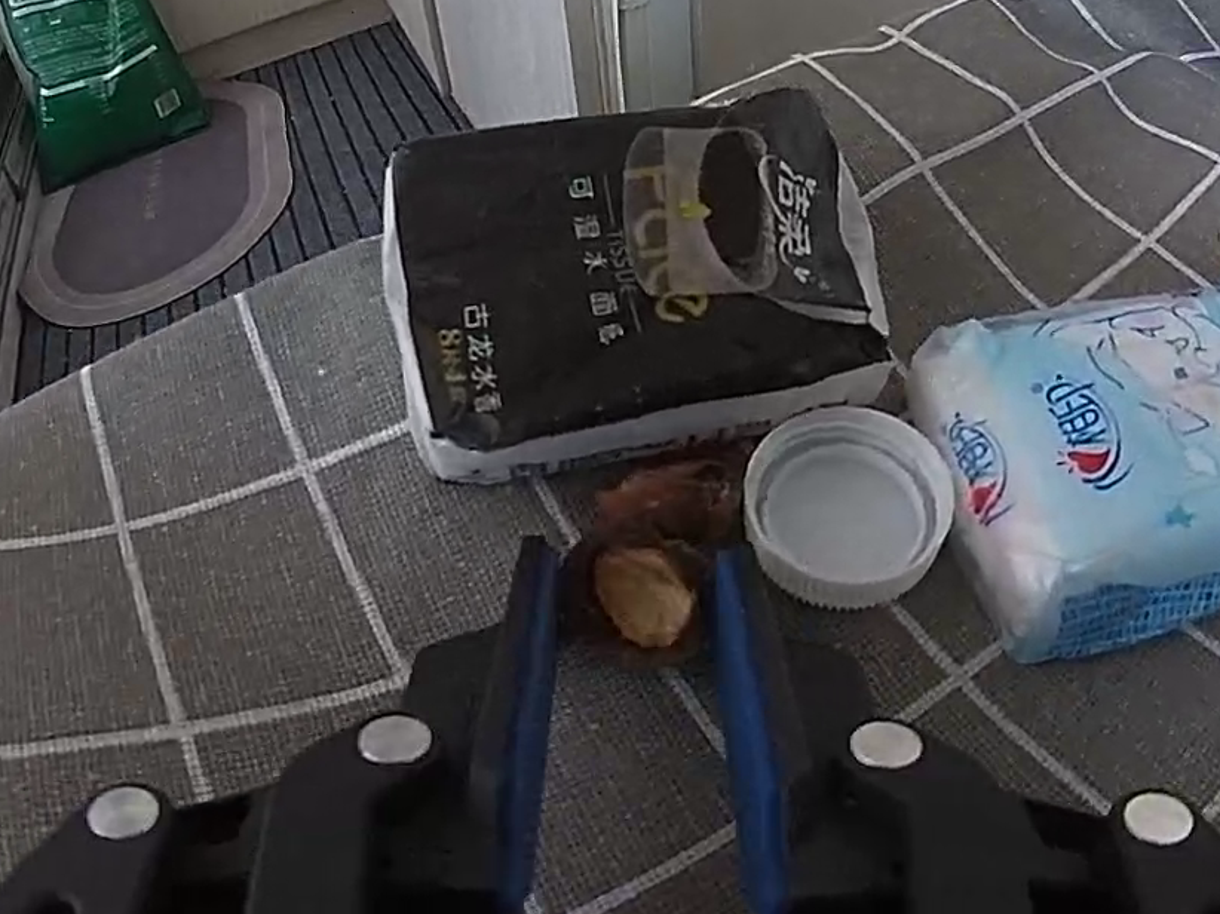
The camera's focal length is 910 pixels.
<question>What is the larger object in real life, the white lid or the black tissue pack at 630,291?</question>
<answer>the black tissue pack</answer>
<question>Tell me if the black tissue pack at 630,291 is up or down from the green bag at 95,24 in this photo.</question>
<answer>down</answer>
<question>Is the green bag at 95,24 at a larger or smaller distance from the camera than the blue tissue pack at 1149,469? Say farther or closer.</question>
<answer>farther</answer>
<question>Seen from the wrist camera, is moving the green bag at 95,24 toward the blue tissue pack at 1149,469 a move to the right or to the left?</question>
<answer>right</answer>
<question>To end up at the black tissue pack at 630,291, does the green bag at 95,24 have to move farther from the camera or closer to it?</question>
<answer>closer</answer>
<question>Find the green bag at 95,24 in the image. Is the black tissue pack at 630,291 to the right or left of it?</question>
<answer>right</answer>
